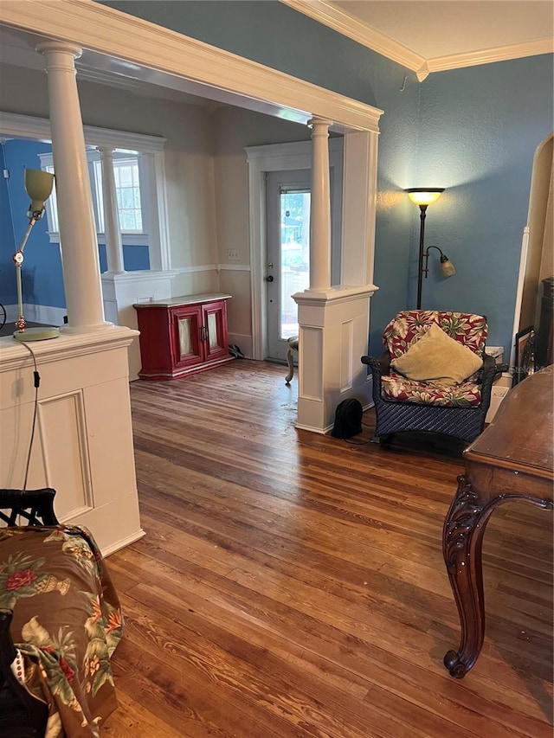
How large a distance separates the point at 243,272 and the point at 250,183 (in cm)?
94

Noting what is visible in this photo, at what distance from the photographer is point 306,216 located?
18.5 ft

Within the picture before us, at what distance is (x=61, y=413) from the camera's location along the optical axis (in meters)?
2.30

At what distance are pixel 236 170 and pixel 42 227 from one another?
111 inches

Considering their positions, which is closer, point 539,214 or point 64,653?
point 64,653

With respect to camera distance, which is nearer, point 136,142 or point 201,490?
point 201,490

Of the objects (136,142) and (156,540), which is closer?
(156,540)

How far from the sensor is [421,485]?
10.6 ft

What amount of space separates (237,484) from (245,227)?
3.51 m

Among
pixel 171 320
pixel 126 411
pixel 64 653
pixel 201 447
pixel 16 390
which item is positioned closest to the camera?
pixel 64 653

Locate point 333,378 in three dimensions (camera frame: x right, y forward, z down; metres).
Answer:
(0.42, 4.08, 0.07)

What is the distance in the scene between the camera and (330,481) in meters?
3.29

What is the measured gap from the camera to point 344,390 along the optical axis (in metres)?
4.23

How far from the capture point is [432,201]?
4.45m

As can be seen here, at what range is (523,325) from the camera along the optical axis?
15.5 ft

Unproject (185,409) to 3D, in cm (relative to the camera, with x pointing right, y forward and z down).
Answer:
(-76, 457, 34)

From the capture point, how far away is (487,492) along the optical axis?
1645 mm

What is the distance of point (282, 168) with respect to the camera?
5.52 metres

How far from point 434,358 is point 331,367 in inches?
29.7

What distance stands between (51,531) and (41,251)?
6.14 m

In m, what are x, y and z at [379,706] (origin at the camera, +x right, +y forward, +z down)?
(0.33, 1.75, 1.08)

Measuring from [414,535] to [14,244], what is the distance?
6888 millimetres

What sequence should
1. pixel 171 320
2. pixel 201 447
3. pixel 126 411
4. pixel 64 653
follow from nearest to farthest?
pixel 64 653 < pixel 126 411 < pixel 201 447 < pixel 171 320
